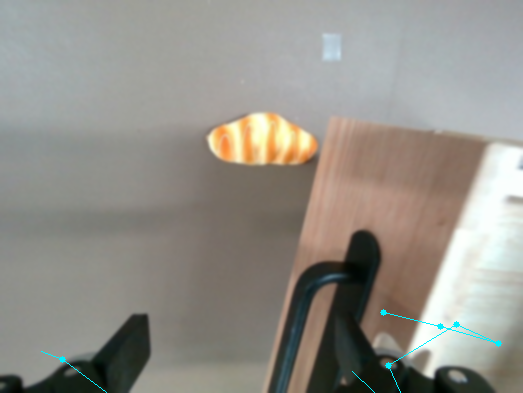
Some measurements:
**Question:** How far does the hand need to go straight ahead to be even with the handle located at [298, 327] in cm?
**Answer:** 0.8cm

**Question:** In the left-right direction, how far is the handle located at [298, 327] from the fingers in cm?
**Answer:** Right by 3.1cm

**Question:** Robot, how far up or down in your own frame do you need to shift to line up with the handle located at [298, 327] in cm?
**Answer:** Down by 1.9cm

